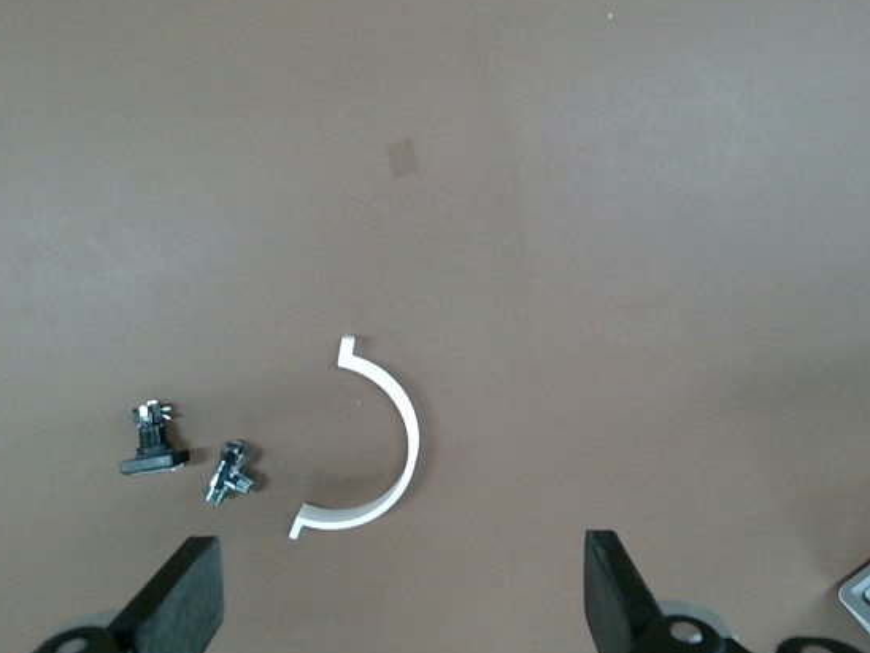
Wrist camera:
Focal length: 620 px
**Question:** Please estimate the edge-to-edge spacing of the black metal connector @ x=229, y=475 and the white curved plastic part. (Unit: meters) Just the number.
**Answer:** 0.05

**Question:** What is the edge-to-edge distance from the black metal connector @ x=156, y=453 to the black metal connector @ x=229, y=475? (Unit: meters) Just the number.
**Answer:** 0.03

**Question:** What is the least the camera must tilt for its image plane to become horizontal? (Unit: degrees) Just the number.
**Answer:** 8

